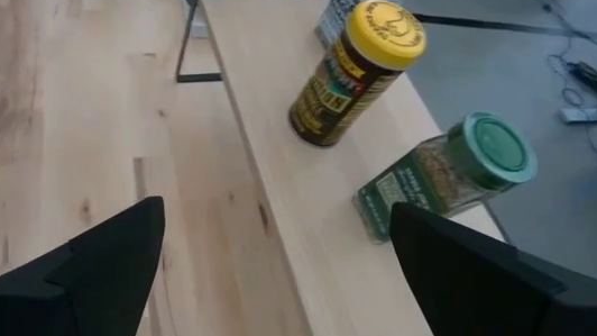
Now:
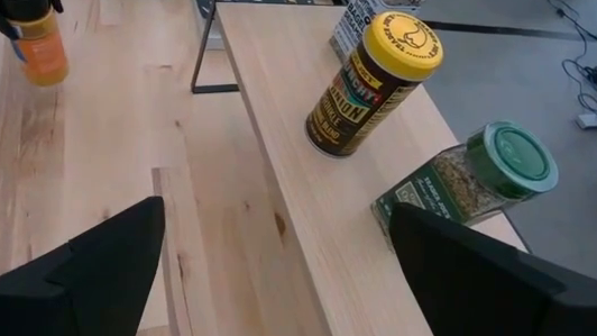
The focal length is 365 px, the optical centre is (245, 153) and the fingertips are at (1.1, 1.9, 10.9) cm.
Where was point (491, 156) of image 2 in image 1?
[471, 147]
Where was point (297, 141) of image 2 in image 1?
[280, 131]
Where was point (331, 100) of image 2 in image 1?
[313, 90]
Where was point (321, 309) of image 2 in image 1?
[300, 302]
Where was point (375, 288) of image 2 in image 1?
[355, 279]
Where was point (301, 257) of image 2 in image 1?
[282, 251]
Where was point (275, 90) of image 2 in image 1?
[258, 79]
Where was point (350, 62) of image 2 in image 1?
[333, 50]
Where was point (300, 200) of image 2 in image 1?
[282, 193]
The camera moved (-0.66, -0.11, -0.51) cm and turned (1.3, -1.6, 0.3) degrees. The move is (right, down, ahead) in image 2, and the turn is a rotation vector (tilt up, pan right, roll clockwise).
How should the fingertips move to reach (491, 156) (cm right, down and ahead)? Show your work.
In image 1: (471, 147)
Lens distortion: small
With the camera's turn undone = (471, 147) rotated by (-1.3, 1.6, -0.3) degrees = (485, 154)
Shift in x = 485 - 491 = -6 px, too small to triangulate
Depth by eye ~ 18.9 cm
Right of the camera ~ 12.9 cm
Down from the camera ~ 0.1 cm
Offset = (right, down, depth) - fingertips = (12.9, 0.1, 18.9) - (1.1, 1.9, 10.9) = (11.8, -1.8, 8.0) cm
Would the fingertips close on that exact spot? no
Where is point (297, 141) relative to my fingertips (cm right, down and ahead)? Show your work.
In image 1: (280, 131)
Lens distortion: small
With the camera's turn undone = (280, 131) rotated by (-1.3, 1.6, -0.3) degrees = (290, 139)
Shift in x = 290 - 297 = -7 px, too small to triangulate
Depth by eye ~ 29.8 cm
Right of the camera = (x - centre x) * depth / focal length = (297 - 245) * 29.8 / 365 = 4.2 cm
Down from the camera = (y - centre y) * depth / focal length = (141 - 153) * 29.8 / 365 = -1.0 cm
Offset = (right, down, depth) - fingertips = (4.2, -1.0, 29.8) - (1.1, 1.9, 10.9) = (3.1, -2.9, 18.9) cm
Would the fingertips close on that exact spot? no
